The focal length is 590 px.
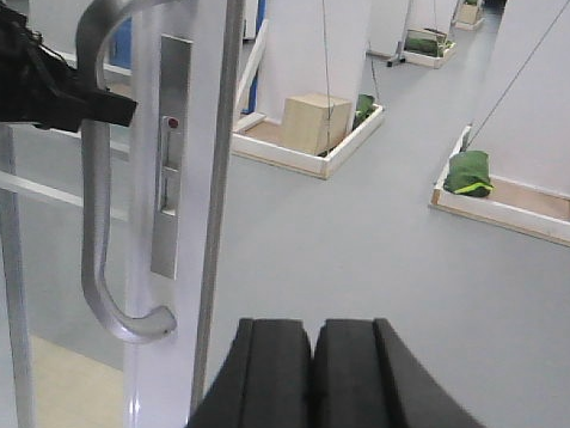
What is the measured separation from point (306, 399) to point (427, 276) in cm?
213.8

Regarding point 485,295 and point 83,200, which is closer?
point 83,200

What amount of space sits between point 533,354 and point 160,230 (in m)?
1.63

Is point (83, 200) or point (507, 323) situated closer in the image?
point (83, 200)

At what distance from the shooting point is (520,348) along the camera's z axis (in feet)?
6.08

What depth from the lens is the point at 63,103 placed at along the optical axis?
39.7cm

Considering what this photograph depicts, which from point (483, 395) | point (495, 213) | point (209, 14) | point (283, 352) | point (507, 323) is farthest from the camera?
point (495, 213)

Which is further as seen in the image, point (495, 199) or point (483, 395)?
point (495, 199)

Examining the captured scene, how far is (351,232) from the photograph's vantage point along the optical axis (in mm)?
2375

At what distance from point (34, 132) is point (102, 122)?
0.417 ft

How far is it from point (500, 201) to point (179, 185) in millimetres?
2594

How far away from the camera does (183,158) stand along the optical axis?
494 mm

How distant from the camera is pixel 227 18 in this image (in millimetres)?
443

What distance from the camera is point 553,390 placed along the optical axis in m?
1.69

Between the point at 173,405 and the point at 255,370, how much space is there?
554 mm

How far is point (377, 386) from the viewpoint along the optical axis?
9.4 centimetres

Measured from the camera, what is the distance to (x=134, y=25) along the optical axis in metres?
0.46

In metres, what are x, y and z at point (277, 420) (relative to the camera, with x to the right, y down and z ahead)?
(-0.001, 0.029, 0.085)

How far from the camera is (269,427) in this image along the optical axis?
3.29 inches

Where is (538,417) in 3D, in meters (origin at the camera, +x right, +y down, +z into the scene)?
(0.683, 0.550, 1.586)

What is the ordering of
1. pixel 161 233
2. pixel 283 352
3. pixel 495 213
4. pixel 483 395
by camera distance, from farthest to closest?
pixel 495 213 → pixel 483 395 → pixel 161 233 → pixel 283 352

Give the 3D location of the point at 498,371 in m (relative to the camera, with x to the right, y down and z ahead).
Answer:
(0.633, 0.465, 1.739)

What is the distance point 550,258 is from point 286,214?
1.10 meters
